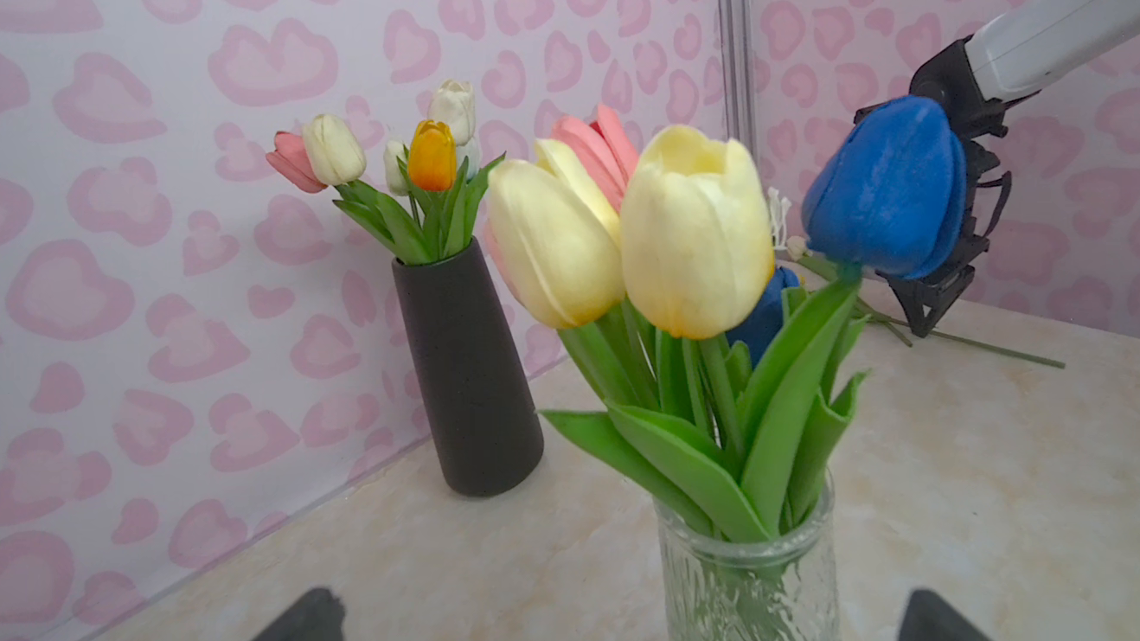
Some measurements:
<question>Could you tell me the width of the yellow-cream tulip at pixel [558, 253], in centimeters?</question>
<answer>approx. 2.7 cm</answer>
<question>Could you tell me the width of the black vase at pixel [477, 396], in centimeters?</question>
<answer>approx. 8.4 cm</answer>
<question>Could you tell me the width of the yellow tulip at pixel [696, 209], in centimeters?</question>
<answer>approx. 3.2 cm</answer>
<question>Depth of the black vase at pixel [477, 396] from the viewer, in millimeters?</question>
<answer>approx. 492 mm</answer>
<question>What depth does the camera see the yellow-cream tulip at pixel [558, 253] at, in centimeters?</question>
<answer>approx. 14.2 cm</answer>
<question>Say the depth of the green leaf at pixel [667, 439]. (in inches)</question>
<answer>approx. 6.2 in</answer>
